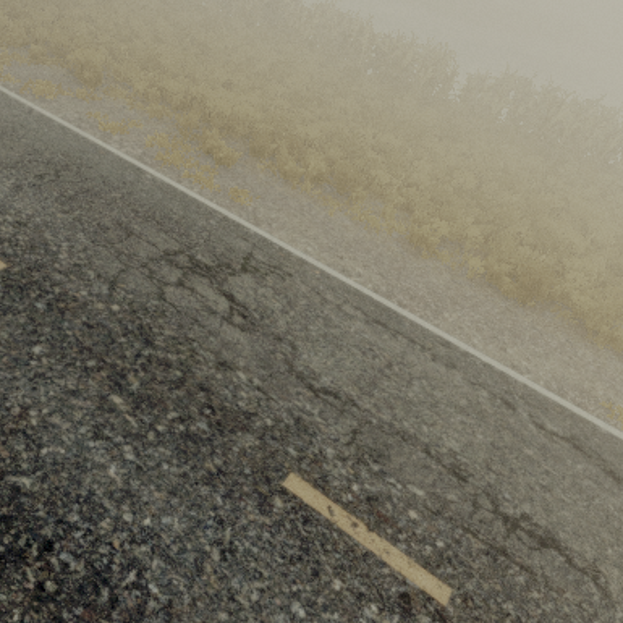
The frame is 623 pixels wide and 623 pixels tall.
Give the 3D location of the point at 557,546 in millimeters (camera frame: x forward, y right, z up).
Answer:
(5309, 2318, -2226)

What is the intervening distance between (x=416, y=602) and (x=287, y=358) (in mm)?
2741

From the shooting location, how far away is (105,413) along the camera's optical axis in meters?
4.81

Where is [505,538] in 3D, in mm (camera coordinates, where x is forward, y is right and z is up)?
(5185, 1799, -2119)

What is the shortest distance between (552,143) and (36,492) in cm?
1774

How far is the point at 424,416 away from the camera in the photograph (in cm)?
612

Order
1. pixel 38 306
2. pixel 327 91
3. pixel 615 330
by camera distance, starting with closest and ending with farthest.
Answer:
pixel 38 306 → pixel 615 330 → pixel 327 91

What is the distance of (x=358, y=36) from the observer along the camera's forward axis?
19397mm

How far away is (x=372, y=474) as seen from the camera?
5248 mm

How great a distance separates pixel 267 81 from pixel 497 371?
10.7 metres

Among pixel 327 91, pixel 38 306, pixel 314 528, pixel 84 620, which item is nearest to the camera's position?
pixel 84 620

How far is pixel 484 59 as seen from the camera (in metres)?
31.9

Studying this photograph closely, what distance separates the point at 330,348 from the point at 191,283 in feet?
6.52

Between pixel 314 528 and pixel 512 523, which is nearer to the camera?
pixel 314 528

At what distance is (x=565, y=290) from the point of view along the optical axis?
9649mm

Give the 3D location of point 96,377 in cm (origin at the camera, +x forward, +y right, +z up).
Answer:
(507, -218, -66)

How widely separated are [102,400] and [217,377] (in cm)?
121

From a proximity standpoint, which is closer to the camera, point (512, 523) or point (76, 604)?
point (76, 604)

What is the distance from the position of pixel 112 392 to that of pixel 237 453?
1.37 metres

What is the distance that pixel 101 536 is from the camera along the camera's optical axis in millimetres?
4004

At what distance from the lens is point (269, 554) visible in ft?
14.2

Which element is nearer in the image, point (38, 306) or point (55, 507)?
point (55, 507)
